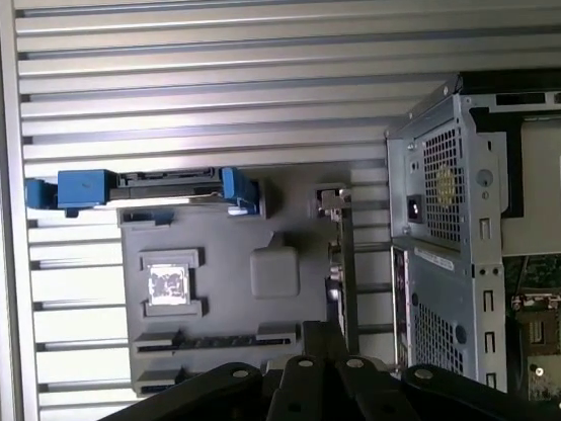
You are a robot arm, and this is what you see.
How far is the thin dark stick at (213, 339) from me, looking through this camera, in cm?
Close to 37.0 cm.

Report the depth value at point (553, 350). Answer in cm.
Depth: 35.9 cm.

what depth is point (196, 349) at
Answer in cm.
Roughly 35.8 cm from the viewpoint.

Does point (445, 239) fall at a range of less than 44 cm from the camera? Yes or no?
Yes.

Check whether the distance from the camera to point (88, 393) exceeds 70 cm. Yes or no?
No.

